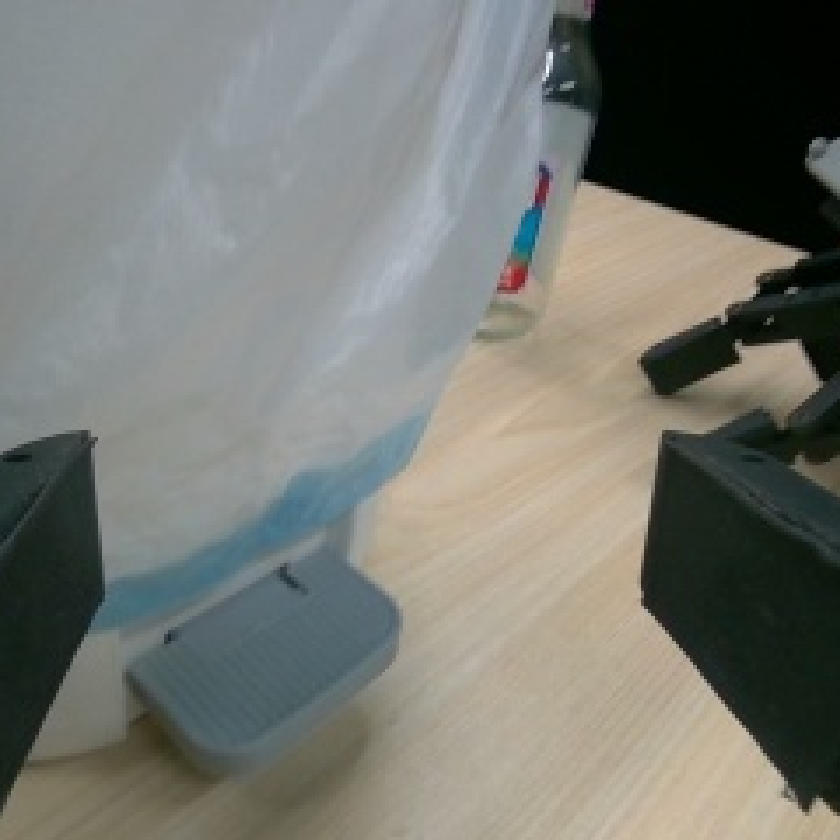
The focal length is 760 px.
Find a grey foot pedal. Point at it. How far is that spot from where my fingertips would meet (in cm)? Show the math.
Where the fingertips would meet: pixel (376, 470), depth ≈ 11.4 cm
Grey foot pedal: pixel (264, 666), depth ≈ 19.2 cm
Forward = object depth - fingertip depth = 19.2 - 11.4 = 7.8 cm
Right of the fingertips ≈ -2.2 cm
Down from the fingertips ≈ 5.5 cm
Straight-line distance = sqrt(forward^2 + right^2 + down^2) = sqrt(7.8^2 + (-2.2)^2 + 5.5^2) = 9.8 cm
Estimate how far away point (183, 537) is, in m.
0.161
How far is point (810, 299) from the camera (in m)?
0.315
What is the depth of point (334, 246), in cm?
15.1
